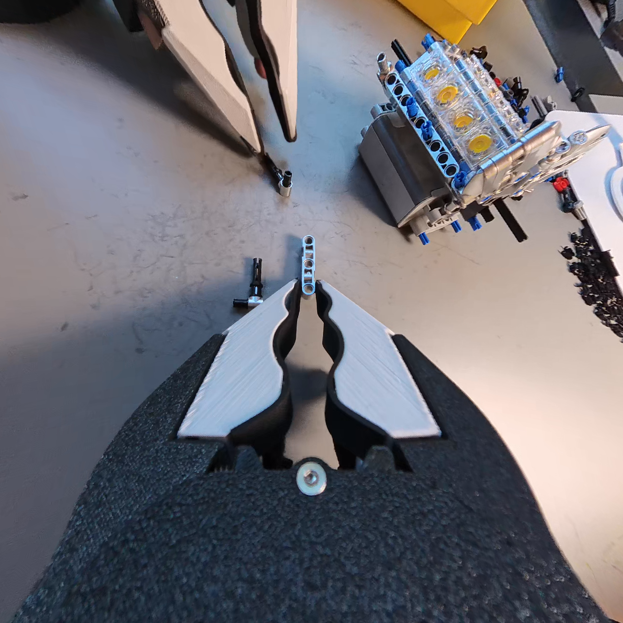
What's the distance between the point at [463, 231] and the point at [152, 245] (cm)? Approximately 21 centimeters
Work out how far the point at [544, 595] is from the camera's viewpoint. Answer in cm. Approximately 4 centimeters
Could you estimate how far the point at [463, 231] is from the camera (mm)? Approximately 202 millimeters
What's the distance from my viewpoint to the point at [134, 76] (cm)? Approximately 17 centimeters
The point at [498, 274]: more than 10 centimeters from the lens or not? Yes
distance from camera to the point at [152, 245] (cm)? Approximately 14 centimeters
